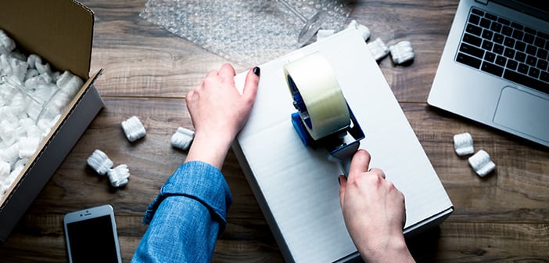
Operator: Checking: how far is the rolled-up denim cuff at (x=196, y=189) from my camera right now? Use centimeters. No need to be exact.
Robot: About 99 cm
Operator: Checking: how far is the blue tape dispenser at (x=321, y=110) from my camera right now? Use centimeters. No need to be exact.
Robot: About 91 cm
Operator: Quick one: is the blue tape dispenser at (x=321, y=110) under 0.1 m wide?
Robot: Yep
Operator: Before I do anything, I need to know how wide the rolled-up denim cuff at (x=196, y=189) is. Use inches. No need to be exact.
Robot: About 4 in
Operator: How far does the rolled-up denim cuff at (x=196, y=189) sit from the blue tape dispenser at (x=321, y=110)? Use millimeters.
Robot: About 198 mm
